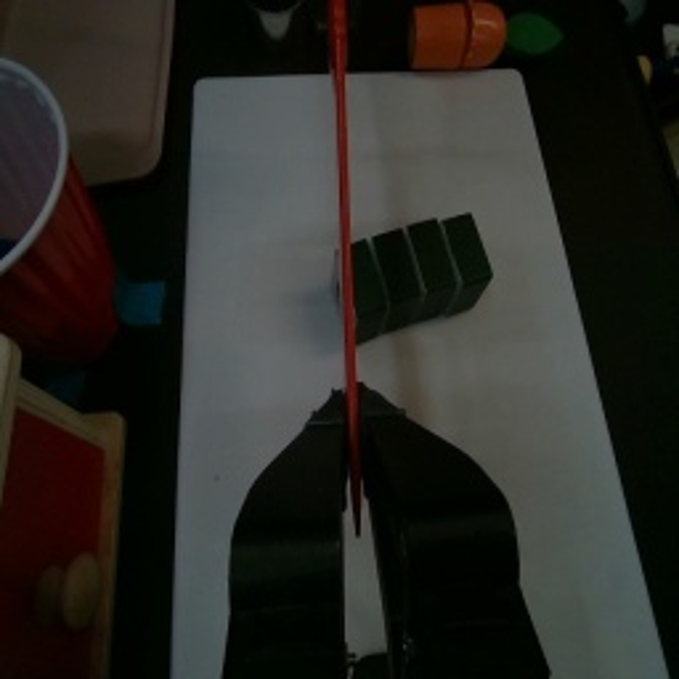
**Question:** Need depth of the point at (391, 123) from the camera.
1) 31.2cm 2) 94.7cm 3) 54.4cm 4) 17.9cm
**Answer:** 1

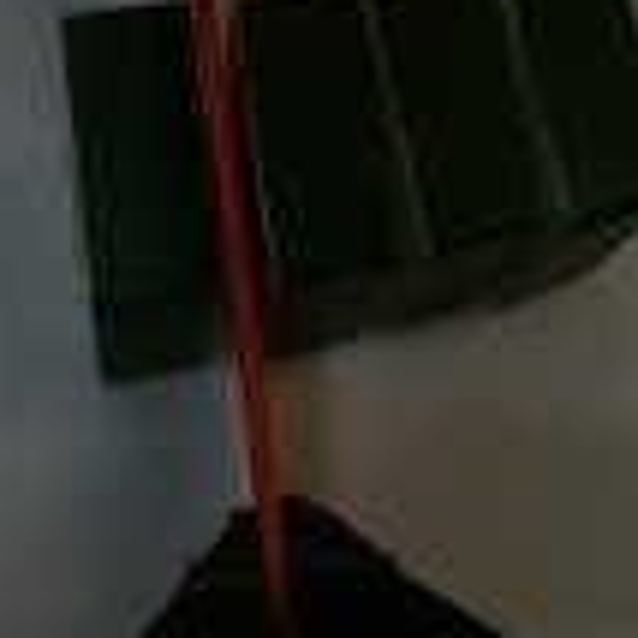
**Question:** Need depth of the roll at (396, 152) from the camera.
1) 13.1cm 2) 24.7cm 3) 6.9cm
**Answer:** 1

